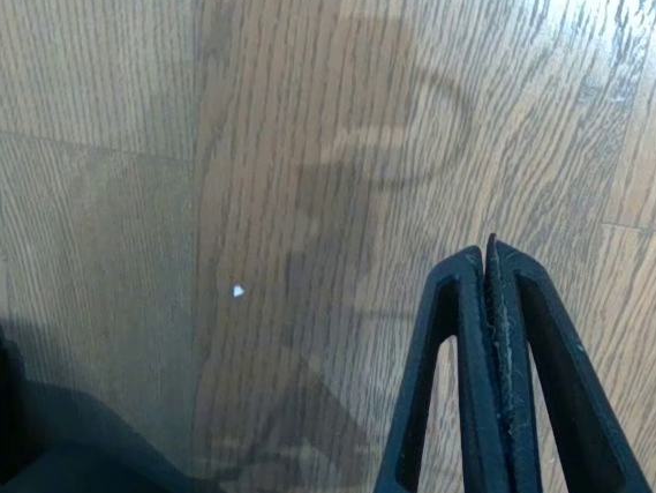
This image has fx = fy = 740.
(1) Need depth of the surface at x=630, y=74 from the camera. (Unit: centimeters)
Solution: Roughly 40.9cm from the viewpoint.
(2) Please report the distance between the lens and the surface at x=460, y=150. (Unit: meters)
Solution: 0.443m or so.
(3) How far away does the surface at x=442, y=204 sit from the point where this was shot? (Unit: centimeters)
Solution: That's 45.7cm.
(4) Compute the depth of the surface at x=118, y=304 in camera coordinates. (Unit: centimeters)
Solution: The surface at x=118, y=304 sits about 52.5cm away.
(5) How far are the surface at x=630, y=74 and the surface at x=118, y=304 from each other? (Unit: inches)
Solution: Approximately 14.2in.
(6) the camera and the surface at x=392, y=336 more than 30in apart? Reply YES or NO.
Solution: NO
